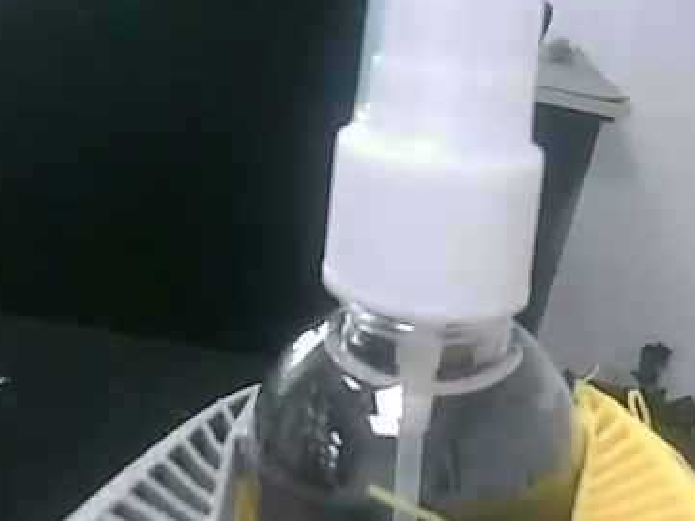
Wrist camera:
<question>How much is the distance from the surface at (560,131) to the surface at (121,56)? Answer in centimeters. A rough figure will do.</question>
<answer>Approximately 118 centimeters</answer>
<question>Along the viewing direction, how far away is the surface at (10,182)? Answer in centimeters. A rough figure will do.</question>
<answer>Approximately 55 centimeters</answer>
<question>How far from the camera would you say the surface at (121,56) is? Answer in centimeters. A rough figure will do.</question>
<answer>Approximately 50 centimeters</answer>
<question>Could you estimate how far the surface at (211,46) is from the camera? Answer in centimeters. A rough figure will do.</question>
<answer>Approximately 50 centimeters</answer>
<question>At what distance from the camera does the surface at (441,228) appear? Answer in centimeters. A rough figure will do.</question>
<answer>Approximately 9 centimeters</answer>
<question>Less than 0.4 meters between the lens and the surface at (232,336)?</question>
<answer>No</answer>
